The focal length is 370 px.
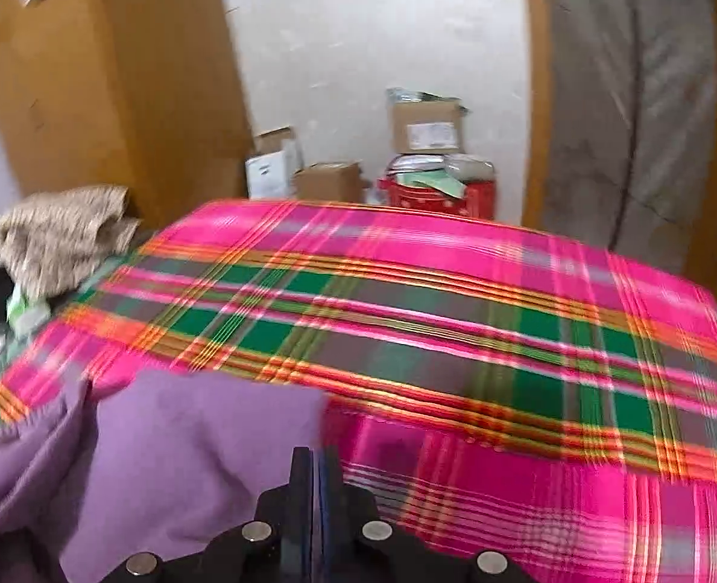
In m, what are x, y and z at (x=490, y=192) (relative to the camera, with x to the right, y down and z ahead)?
(0.376, -0.290, 0.984)

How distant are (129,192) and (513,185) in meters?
1.136

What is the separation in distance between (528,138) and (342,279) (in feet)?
3.188

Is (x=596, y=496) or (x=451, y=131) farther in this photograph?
(x=451, y=131)

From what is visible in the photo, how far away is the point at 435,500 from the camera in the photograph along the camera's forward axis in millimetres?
170

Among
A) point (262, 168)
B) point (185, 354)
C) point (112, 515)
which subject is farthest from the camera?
point (262, 168)

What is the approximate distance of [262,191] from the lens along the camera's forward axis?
48.65 inches

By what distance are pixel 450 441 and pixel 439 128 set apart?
95.7cm

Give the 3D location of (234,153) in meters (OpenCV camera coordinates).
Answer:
(-0.413, -0.500, 1.190)

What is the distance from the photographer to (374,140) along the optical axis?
1.168 metres

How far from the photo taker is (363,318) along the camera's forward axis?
29.4 cm

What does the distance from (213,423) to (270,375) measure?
7.0cm

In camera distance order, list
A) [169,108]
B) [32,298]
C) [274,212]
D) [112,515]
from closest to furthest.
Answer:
[112,515] → [274,212] → [32,298] → [169,108]

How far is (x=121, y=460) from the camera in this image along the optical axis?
6.36 inches

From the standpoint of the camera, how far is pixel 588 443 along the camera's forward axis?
187mm

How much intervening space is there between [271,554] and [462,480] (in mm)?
146

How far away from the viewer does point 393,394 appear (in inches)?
9.10

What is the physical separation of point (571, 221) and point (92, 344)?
1.593 m

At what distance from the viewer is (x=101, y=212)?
0.689 metres

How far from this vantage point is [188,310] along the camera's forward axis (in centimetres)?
32.2

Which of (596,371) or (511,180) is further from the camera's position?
(511,180)

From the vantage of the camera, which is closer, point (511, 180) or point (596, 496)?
point (596, 496)

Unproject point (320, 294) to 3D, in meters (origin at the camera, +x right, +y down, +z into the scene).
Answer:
(-0.033, 0.003, 0.325)
